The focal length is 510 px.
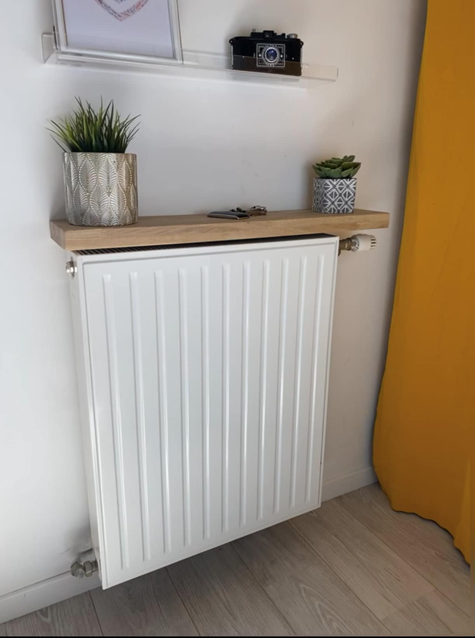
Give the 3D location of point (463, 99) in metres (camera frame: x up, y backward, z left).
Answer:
(0.49, -1.14, -0.50)

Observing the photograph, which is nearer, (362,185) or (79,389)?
(79,389)

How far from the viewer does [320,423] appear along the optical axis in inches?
47.4

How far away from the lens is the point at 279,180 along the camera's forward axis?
1.15 m

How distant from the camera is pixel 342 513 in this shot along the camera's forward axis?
1.43 metres

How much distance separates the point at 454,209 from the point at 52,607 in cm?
127

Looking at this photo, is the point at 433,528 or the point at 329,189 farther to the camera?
the point at 433,528

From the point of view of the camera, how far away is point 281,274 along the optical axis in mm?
1037

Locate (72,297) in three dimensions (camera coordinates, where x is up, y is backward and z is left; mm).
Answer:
(40, -945, 305)

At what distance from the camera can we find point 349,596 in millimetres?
1146

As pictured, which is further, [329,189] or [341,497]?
[341,497]

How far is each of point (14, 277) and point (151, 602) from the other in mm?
728

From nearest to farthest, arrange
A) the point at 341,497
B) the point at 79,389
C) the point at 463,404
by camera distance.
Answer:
the point at 79,389 → the point at 463,404 → the point at 341,497

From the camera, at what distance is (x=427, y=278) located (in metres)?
1.28

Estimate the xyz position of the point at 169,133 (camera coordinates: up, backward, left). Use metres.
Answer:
(0.36, -1.00, 0.13)

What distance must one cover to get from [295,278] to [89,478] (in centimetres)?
58

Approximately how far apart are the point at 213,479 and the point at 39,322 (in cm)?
48

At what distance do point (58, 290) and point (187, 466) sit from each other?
432 mm

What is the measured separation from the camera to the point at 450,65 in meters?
1.15

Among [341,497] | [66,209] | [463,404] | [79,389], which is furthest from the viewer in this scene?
[341,497]

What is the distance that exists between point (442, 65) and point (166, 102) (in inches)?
25.6

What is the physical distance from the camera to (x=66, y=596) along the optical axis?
114cm

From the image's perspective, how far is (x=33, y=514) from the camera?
1.06 meters
